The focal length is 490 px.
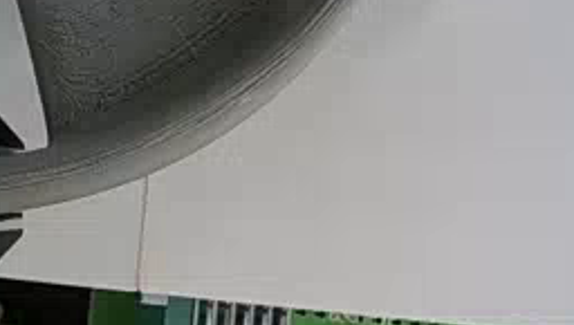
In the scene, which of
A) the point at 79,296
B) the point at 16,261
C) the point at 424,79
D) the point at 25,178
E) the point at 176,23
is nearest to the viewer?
the point at 25,178

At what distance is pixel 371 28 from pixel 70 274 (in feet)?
0.961

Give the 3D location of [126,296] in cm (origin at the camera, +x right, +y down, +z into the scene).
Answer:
(-16.6, 13.9, 47.7)

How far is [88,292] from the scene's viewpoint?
1210 mm

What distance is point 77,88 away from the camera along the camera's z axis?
0.439 feet

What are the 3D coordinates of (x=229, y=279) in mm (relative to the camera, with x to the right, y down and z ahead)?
(-43, 88, 358)

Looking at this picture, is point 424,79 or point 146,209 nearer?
point 146,209

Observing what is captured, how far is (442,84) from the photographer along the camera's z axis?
0.386 metres

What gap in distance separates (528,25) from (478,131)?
88 mm

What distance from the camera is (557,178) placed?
39.4cm

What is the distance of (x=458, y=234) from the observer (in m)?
0.383

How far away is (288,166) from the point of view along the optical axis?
14.48 inches

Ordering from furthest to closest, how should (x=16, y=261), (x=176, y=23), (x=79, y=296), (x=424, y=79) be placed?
(x=79, y=296) → (x=424, y=79) → (x=16, y=261) → (x=176, y=23)

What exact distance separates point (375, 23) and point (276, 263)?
195 millimetres

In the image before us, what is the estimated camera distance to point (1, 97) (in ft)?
1.122

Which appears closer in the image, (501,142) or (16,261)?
(16,261)

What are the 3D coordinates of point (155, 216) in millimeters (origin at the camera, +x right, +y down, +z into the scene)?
(-99, 40, 353)

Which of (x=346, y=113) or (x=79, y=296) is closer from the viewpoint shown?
(x=346, y=113)

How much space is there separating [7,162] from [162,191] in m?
0.246

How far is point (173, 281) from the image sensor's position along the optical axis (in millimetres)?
352

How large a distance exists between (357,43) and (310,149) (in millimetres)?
87

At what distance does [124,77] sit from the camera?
137mm

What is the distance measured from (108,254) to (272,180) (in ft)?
0.444
